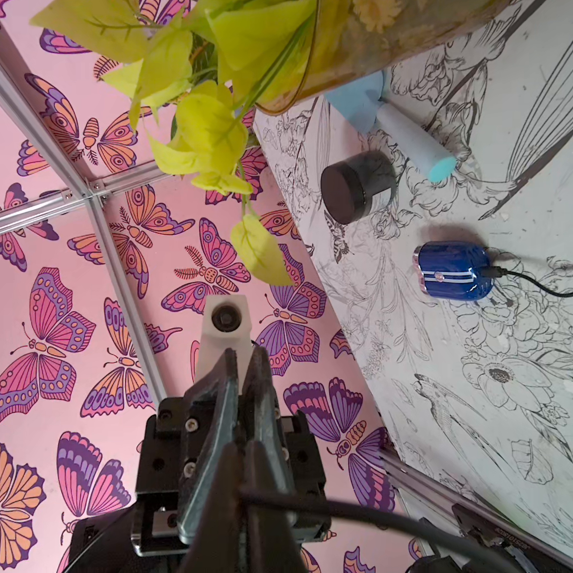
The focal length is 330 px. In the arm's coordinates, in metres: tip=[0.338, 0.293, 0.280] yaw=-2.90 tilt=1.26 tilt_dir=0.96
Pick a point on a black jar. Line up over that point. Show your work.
Black jar: at (355, 188)
Going straight down, the gripper lands: right of the picture
Error right in the picture: about -0.175 m
Error up in the picture: about -0.192 m
Picture right, in the arm's axes = (cos(yaw), sin(yaw)) = (cos(-2.90), sin(-2.90)) = (-0.971, -0.239)
Picture up, in the arm's axes = (-sin(yaw), cos(yaw)) = (0.239, -0.971)
Move = error right * picture right + error up * picture up = -0.175 * (-0.971, -0.239) + (-0.192) * (0.239, -0.971) = (0.124, 0.228) m
New position = tip + move = (0.338, 0.293) + (0.124, 0.228) = (0.462, 0.521) m
Distance to move = sqrt(0.124^2 + 0.228^2) = 0.260 m
Lined up before the move (within 0.02 m)? 0.260 >= 0.02, so no
